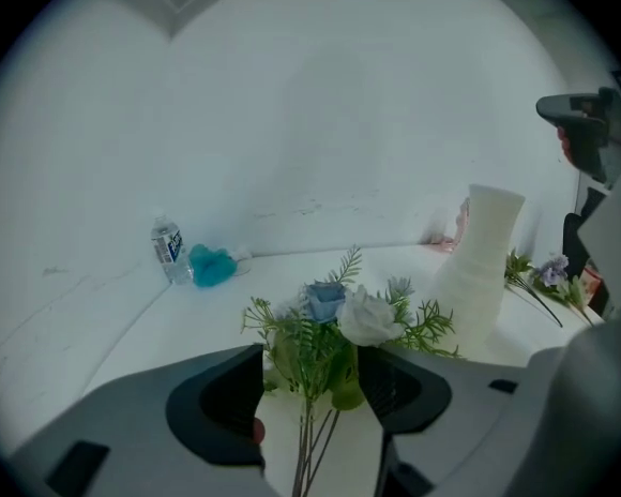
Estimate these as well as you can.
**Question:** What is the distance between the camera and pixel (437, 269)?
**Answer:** Looks like 36.2 cm.

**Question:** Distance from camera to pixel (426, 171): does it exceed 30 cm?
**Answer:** yes

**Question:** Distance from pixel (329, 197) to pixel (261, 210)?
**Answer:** Approximately 19.2 cm.

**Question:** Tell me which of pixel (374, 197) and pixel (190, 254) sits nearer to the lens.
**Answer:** Pixel (190, 254), it seems.

